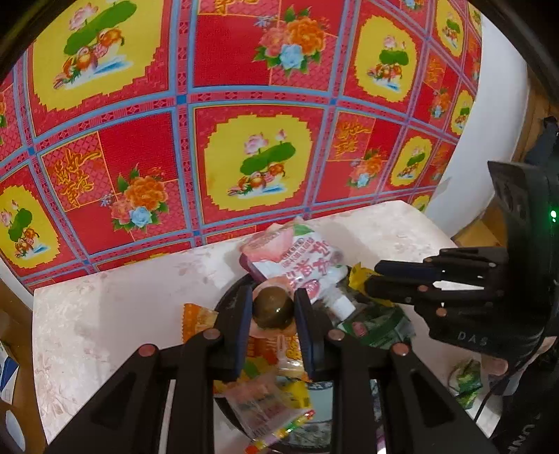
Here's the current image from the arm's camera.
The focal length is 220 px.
From this vantage point, how far off is the surface at (255, 79)? I need it in inches. Reply in plain English. Looking through the camera, the surface at (255, 79) is about 6 in away.
Could you estimate how much farther the surface at (212, 176) is from the camera than the surface at (437, 310)? I need it in inches. Reply in plain English. The camera's distance to the surface at (212, 176) is greater than its distance to the surface at (437, 310) by 4 in.
Estimate depth: the surface at (375, 240). I need it in inches. Reply in plain English. From the look of it, the surface at (375, 240) is 10 in from the camera.
The surface at (345, 358) is less than 4.1 in from camera, true? Answer yes or no. yes
distance camera the surface at (119, 271)
I need it in inches. Reply in plain English. The camera is separated from the surface at (119, 271) by 7 in.
What's the distance from my viewpoint to the surface at (400, 97)? I need it in inches. Reply in plain English. From the lens, the surface at (400, 97) is about 8 in away.
